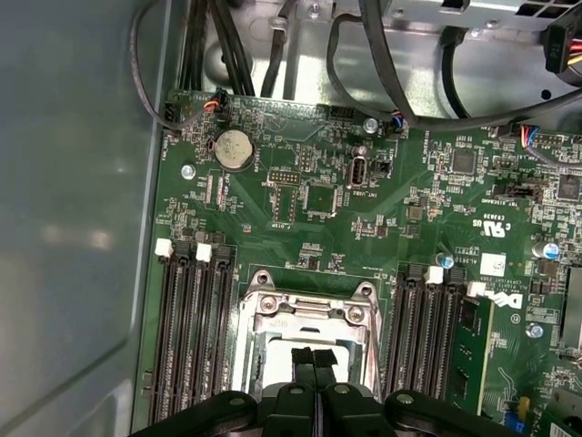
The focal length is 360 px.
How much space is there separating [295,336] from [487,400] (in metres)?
0.111

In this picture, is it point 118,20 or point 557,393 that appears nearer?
point 118,20

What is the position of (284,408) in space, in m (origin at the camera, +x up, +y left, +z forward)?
(-0.051, 0.002, 0.098)

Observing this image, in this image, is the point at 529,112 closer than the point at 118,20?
No

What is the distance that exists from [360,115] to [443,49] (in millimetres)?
66

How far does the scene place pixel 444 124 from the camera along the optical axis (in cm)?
18.2

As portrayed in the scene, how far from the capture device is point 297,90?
207 millimetres

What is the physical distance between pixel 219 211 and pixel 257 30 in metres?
0.110

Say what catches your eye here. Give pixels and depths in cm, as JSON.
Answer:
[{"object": "green board", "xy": [319, 210], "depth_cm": 19.3}]

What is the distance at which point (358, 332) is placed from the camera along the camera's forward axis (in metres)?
0.187

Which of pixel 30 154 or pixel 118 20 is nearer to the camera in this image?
pixel 30 154

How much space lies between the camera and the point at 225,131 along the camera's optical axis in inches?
7.38

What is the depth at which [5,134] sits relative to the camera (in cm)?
9.6

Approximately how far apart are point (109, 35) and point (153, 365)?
159 millimetres

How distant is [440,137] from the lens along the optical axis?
0.192 meters

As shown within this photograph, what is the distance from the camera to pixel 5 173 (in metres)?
0.097

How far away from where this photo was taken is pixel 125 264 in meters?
0.176

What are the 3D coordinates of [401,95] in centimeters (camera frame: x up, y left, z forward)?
(5.4, -4.7, 15.1)
